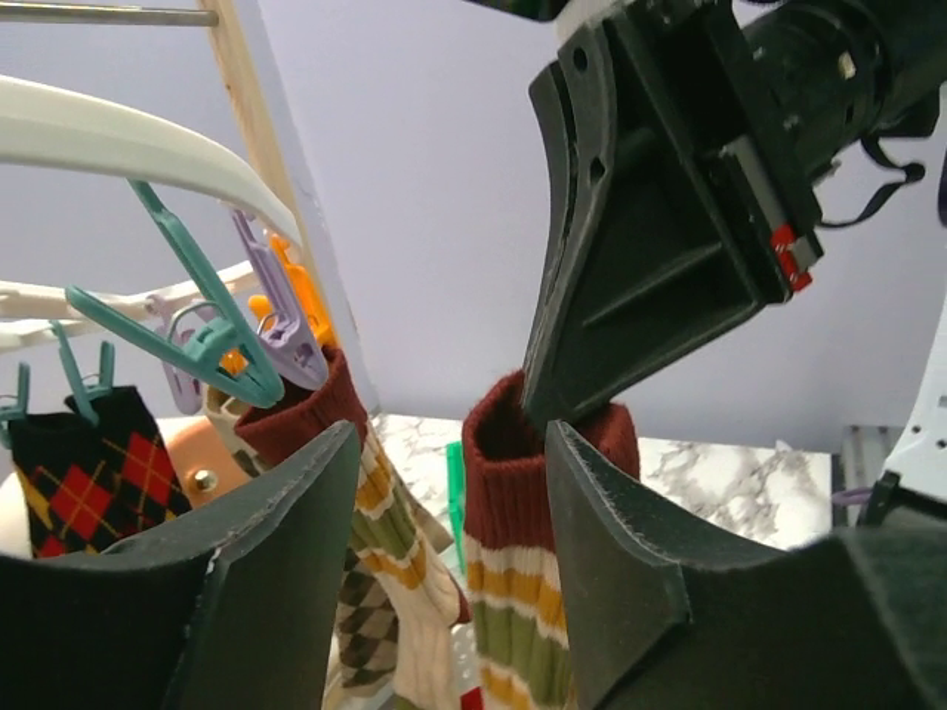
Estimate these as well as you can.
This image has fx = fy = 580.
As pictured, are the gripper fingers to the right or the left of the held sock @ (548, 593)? Left
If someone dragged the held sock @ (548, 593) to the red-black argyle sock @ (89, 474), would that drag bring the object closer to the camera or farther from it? Farther
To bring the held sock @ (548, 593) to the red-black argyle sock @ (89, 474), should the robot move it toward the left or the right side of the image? Left
